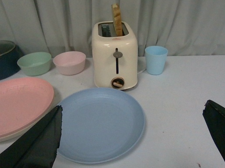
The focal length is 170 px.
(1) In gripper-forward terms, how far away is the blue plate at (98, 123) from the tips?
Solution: 8.6 inches
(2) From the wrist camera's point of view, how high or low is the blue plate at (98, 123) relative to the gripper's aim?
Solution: 10.1 inches down
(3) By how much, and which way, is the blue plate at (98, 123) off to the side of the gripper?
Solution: 1.6 inches left
